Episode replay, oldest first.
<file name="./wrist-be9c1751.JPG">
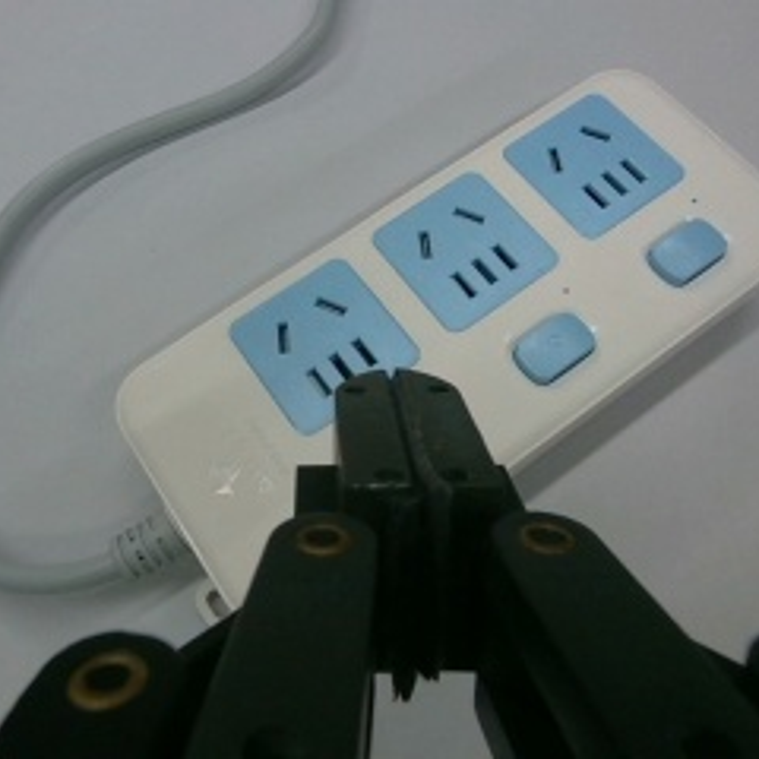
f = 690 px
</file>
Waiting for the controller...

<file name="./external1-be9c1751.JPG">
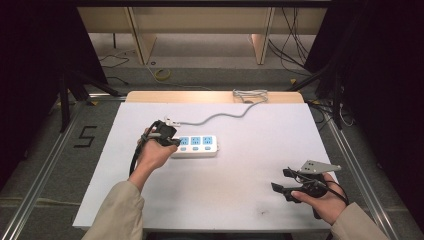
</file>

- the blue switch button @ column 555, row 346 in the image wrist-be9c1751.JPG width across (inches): 0.5
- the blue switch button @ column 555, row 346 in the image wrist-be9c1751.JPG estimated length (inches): 0.7
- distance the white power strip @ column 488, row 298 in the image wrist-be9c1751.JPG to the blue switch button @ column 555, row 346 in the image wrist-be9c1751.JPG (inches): 0.8
